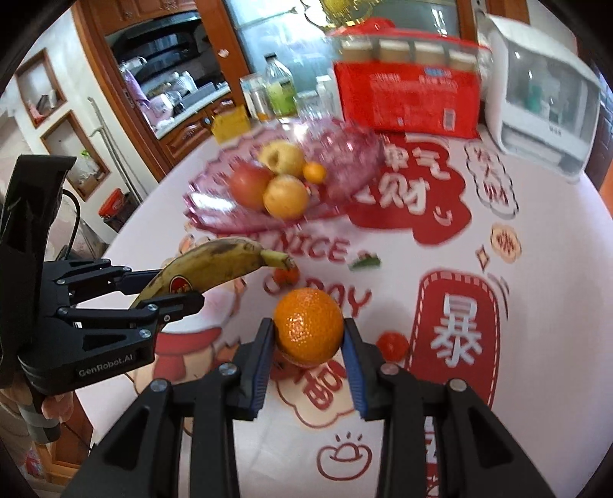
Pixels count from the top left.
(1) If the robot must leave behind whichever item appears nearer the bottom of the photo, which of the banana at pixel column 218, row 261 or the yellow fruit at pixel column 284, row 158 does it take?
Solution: the yellow fruit
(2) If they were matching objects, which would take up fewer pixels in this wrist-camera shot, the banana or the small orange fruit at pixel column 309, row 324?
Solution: the banana
